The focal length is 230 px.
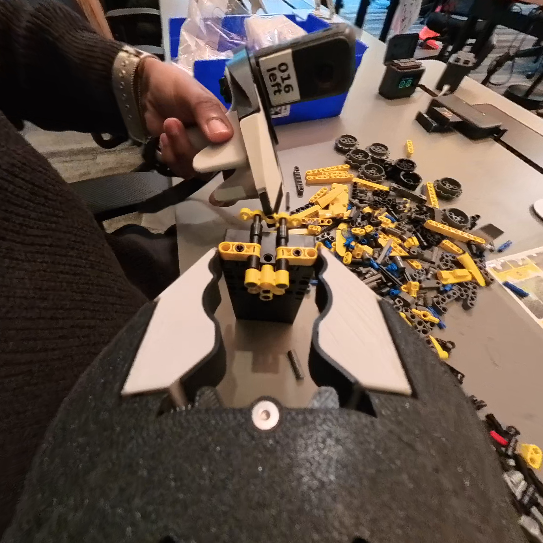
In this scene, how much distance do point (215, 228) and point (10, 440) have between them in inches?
8.98

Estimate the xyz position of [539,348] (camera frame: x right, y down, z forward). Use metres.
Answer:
(0.257, 0.074, 0.218)

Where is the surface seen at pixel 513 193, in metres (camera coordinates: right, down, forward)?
(0.366, -0.119, 0.344)

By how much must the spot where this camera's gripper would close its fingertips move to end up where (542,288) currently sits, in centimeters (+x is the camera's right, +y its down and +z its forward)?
(30.4, 3.4, 10.2)

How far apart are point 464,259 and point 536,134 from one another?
0.440 meters

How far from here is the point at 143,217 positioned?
1084 millimetres

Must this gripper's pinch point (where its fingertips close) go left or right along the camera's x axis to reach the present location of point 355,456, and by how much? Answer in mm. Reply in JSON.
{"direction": "right", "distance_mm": 17}

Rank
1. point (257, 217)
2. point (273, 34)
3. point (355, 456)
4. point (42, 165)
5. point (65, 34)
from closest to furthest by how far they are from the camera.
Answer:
point (355, 456)
point (257, 217)
point (42, 165)
point (65, 34)
point (273, 34)

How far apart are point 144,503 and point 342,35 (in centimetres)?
27.5

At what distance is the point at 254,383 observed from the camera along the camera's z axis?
19.2 centimetres

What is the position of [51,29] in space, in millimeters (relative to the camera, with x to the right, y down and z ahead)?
(-192, -211, 199)

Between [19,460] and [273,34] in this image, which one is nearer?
[19,460]

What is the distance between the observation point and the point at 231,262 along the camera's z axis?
13.1cm

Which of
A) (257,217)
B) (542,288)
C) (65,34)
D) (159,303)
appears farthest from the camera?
(542,288)

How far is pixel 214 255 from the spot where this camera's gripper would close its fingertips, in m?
0.044

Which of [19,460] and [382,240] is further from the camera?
[382,240]

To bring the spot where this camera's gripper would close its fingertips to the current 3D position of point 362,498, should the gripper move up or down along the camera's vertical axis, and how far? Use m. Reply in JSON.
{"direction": "down", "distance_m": 0.055}

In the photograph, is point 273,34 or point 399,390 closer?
point 399,390

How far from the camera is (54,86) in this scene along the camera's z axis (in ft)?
0.716

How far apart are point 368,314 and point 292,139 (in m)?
0.400

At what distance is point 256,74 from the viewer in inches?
6.88

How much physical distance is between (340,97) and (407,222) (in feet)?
0.950

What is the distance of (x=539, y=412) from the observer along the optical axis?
0.621 feet

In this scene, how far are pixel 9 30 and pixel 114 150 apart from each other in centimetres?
166.7

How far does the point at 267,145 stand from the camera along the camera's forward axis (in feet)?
0.484

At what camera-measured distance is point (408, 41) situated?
1.559 ft

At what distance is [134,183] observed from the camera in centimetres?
37.5
